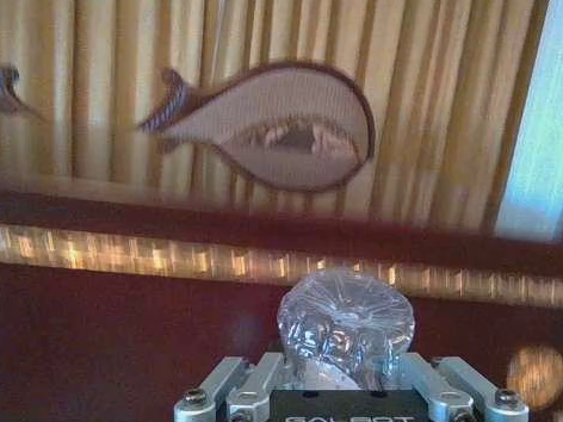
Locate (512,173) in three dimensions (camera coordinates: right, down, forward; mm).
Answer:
(1064, -174, 2098)

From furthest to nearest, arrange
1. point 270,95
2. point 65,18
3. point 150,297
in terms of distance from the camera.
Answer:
point 65,18, point 270,95, point 150,297

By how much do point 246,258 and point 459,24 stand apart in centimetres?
251.0

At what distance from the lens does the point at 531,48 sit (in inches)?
93.92

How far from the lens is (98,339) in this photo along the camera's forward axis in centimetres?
26.8

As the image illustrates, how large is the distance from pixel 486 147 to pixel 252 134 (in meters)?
1.535

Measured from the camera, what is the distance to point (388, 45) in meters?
2.364

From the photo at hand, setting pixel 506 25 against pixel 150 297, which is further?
pixel 506 25

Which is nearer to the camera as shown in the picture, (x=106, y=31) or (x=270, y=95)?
(x=270, y=95)

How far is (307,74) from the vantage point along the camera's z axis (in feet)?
5.969

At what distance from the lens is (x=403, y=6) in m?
2.338

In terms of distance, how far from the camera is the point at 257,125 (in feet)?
5.255

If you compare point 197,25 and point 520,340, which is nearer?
point 520,340

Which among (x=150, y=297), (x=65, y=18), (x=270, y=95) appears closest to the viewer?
(x=150, y=297)

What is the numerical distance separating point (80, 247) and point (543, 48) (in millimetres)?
2260

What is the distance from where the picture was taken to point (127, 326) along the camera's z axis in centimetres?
26.7

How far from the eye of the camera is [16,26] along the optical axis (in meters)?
2.176

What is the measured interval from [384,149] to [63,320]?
92.36 inches

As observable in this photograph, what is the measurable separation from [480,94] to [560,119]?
719 millimetres

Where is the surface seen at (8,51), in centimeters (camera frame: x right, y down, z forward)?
(-121.1, -70.6, 219.7)

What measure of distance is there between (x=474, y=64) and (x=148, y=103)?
166.9 centimetres

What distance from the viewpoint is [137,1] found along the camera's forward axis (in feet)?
7.245

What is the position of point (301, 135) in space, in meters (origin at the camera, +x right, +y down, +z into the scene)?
(0.069, -0.253, 1.595)
